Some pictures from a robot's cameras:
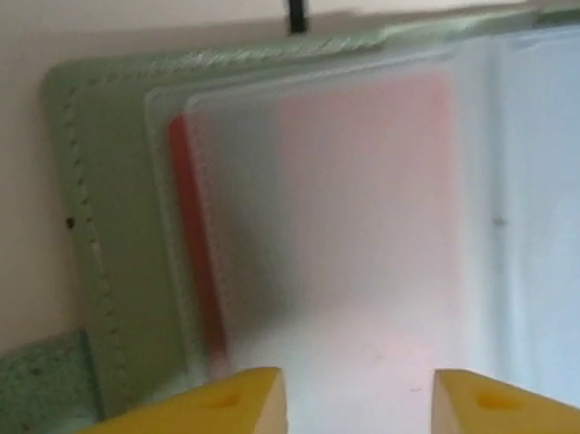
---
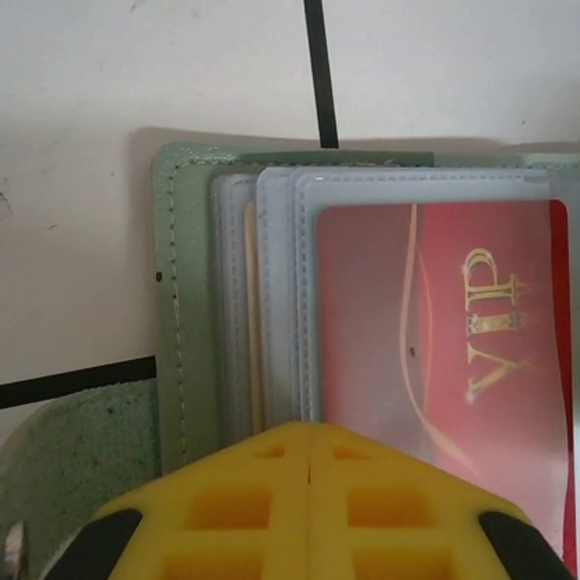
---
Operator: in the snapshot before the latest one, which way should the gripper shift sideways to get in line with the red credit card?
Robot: left
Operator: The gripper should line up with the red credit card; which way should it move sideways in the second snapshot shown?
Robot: right
